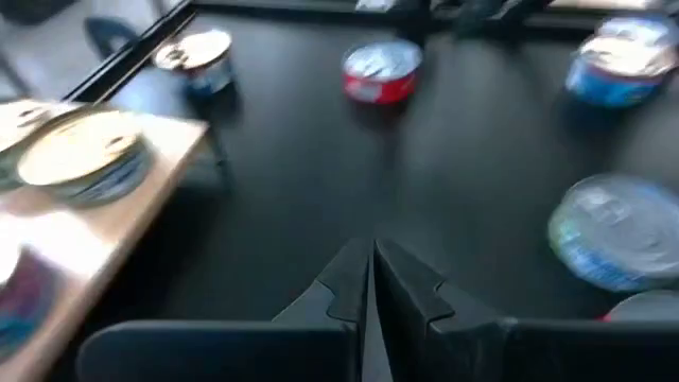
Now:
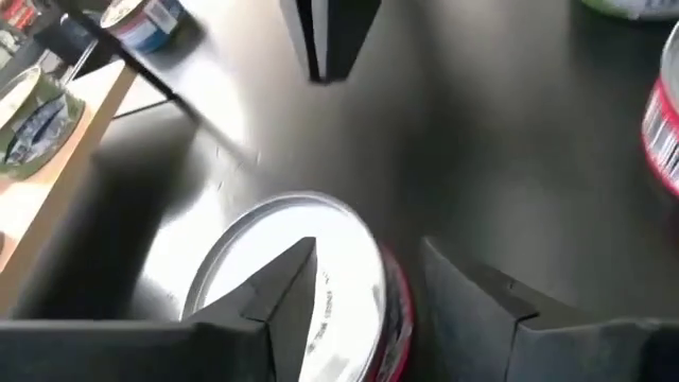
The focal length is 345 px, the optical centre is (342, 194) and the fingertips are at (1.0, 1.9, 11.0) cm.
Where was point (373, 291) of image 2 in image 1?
out of view
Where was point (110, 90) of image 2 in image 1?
[192, 145]
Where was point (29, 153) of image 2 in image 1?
[107, 190]
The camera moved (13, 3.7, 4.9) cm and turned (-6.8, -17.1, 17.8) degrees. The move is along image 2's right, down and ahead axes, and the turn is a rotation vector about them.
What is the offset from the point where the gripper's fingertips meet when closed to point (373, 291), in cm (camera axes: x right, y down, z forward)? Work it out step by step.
In image 1: out of view, so can't triangulate
Depth by eye: about 11.8 cm
Right of the camera = (x - centre x) * depth / focal length = (373 - 342) * 11.8 / 345 = 1.1 cm
Down from the camera = (y - centre y) * depth / focal length = (291 - 194) * 11.8 / 345 = 3.3 cm
Offset = (right, down, depth) - fingertips = (1.1, 3.3, 11.8) - (1.0, 1.9, 11.0) = (0.1, 1.4, 0.8) cm
Between the fingers? maybe
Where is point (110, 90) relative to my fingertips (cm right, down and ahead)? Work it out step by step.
In image 1: (192, 145)
Lens distortion: small
With the camera's turn undone = (192, 145) rotated by (6.8, 17.1, -17.8) degrees = (287, 139)
Parallax in x = 287 - 110 = 177 px
Pixels from centre = 287 - 342 = -55 px
Depth = (focal length * move right - pixels from centre * move ahead) / parallax = (345 * 13 - (-55) * 4.9) / 177 = (4485 - (-269.5)) / 177 = 4754.5 / 177 = 26.9 cm
Right of the camera: about -18.3 cm
Down from the camera: about -8.2 cm
Offset = (right, down, depth) - fingertips = (-18.3, -8.2, 26.9) - (1.0, 1.9, 11.0) = (-19.3, -10.1, 15.9) cm
Between the fingers? no
